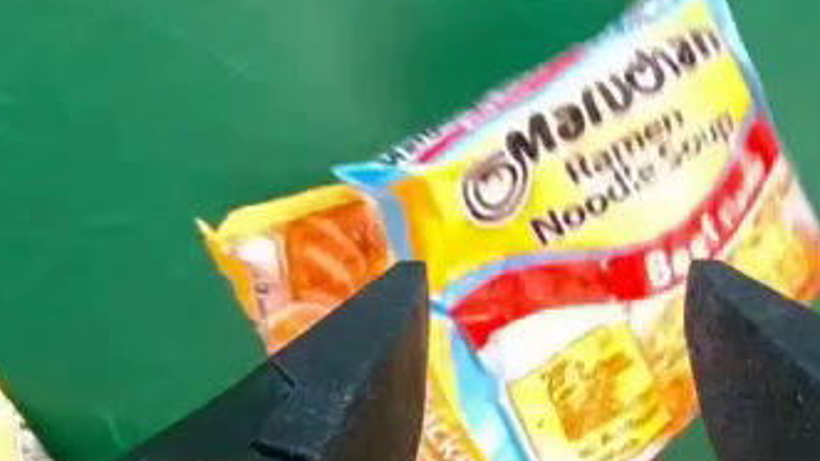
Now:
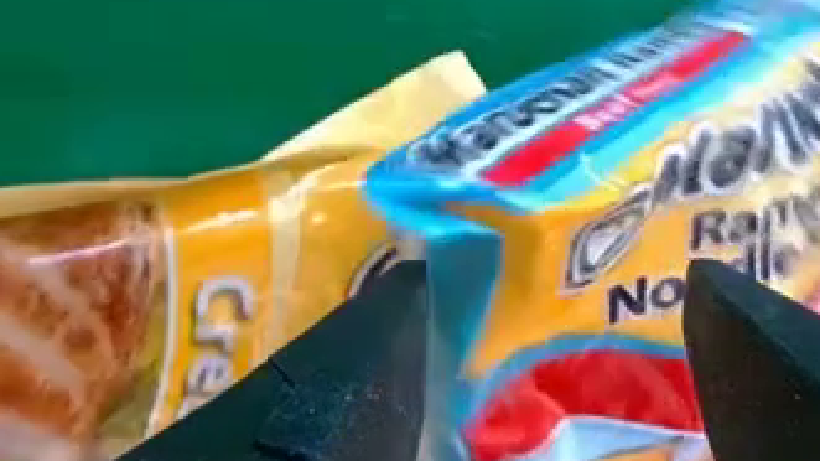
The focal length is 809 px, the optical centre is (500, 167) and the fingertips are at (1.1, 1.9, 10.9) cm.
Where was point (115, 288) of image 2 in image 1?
[362, 235]
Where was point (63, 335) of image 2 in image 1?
[343, 258]
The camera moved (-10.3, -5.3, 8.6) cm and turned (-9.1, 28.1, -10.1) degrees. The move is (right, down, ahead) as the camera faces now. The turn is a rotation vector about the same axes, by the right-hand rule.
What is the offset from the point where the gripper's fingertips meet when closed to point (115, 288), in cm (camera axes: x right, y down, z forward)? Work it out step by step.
In image 1: (362, 235)
Lens distortion: small
Corrected for the turn = (362, 235) rotated by (9.1, -28.1, 10.1) degrees = (-127, 31)
Parallax in y = 31 - 288 = -257 px
Pixels from centre = 31 - 167 = -136 px
Depth = (focal length * move down - pixels from centre * move ahead) / parallax = (809 * (-5.3) - (-136) * 8.6) / (-257) = (-4287.7 - (-1169.6)) / (-257) = -3118.1 / (-257) = 12.1 cm
Right of the camera = (x - centre x) * depth / focal length = (115 - 500) * 12.1 / 809 = -5.8 cm
Down from the camera = (y - centre y) * depth / focal length = (288 - 167) * 12.1 / 809 = 1.8 cm
Offset = (right, down, depth) - fingertips = (-5.8, 1.8, 12.1) - (1.1, 1.9, 10.9) = (-6.9, -0.1, 1.2) cm
Between the fingers? no
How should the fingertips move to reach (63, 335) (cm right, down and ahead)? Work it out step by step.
In image 1: (343, 258)
Lens distortion: small
Corrected for the turn = (343, 258) rotated by (9.1, -28.1, 10.1) degrees = (-160, 55)
Parallax in y = 55 - 335 = -280 px
Pixels from centre = 55 - 167 = -112 px
Depth = (focal length * move down - pixels from centre * move ahead) / parallax = (809 * (-5.3) - (-112) * 8.6) / (-280) = (-4287.7 - (-963.2)) / (-280) = -3324.5 / (-280) = 11.9 cm
Right of the camera = (x - centre x) * depth / focal length = (63 - 500) * 11.9 / 809 = -6.4 cm
Down from the camera = (y - centre y) * depth / focal length = (335 - 167) * 11.9 / 809 = 2.5 cm
Offset = (right, down, depth) - fingertips = (-6.4, 2.5, 11.9) - (1.1, 1.9, 10.9) = (-7.5, 0.6, 1.0) cm
Between the fingers? no
